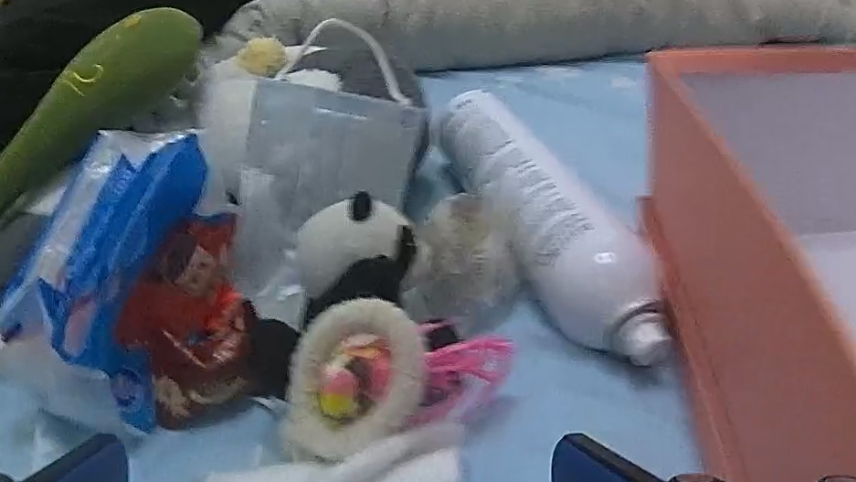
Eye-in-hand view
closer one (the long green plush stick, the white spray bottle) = the white spray bottle
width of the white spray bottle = 50 mm
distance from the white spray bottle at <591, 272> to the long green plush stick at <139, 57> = 267 mm
